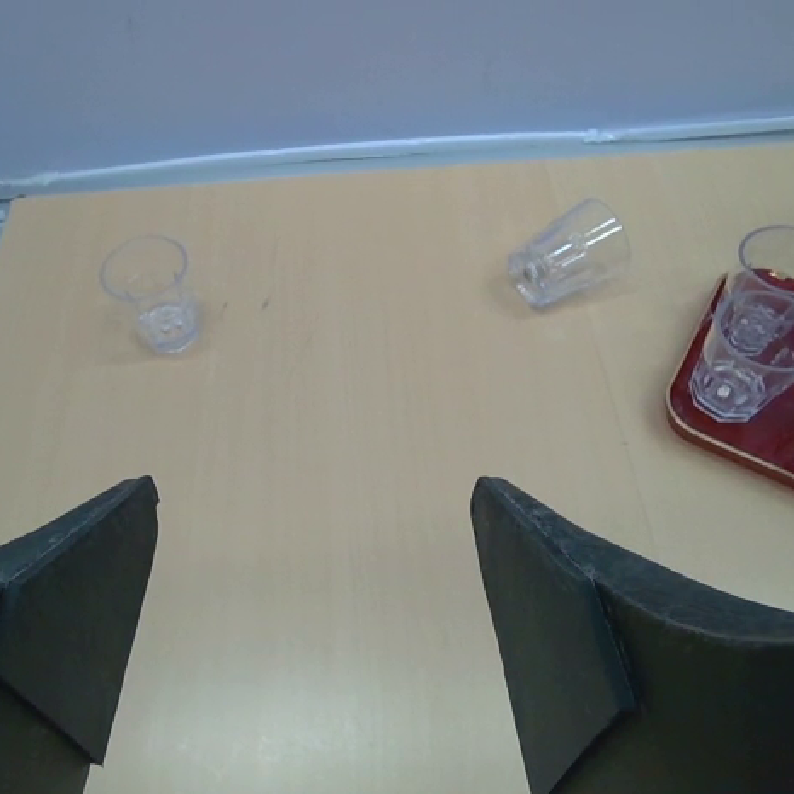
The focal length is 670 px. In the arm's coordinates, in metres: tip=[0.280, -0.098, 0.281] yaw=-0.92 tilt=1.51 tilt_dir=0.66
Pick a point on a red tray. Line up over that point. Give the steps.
Red tray: at (776, 443)
Spot straight below the gripper: (358, 726)
Gap right in the image ≈ 0.279 m
Gap up in the image ≈ 0.166 m
Image right, in the arm's axes = (cos(yaw), sin(yaw)) = (cos(-0.92), sin(-0.92)) = (0.606, -0.796)
Image up, in the arm's axes = (-sin(yaw), cos(yaw)) = (0.796, 0.606)
Move = gap right × image right + gap up × image up = 0.279 × (0.606, -0.796) + 0.166 × (0.796, 0.606) = (0.301, -0.121) m
New position = tip + move = (0.280, -0.098) + (0.301, -0.121) = (0.581, -0.219) m
Distance to move = √(0.301² + (-0.121)²) = 0.324 m
Lined up already (within 0.02 m)? 0.324 ≥ 0.02, so no
